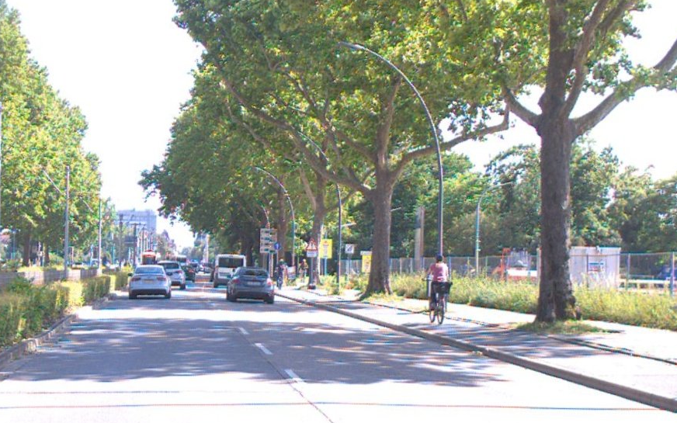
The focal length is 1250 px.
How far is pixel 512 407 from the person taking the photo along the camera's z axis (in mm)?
14878

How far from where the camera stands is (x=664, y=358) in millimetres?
21138

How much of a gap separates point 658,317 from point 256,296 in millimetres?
21563

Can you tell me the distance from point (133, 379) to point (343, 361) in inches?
187

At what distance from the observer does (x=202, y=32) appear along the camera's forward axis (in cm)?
5438

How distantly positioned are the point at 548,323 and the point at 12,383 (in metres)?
15.4

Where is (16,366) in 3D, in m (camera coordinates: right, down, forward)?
(-5.03, 2.32, 19.19)

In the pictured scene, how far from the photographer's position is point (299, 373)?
58.8 feet

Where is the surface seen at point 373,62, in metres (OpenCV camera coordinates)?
(1.23, -5.13, 46.16)

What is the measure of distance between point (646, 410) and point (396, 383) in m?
3.45

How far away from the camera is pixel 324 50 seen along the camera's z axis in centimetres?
4747

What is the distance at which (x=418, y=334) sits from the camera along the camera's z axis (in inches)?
1203

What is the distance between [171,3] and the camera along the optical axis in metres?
54.1

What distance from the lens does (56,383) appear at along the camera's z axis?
1626 cm

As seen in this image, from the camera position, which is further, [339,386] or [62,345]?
[62,345]

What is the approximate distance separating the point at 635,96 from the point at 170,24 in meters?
29.1

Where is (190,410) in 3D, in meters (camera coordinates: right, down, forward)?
(-1.57, 2.03, 13.25)

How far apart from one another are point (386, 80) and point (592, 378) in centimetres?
3121

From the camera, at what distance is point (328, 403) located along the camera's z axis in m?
14.1
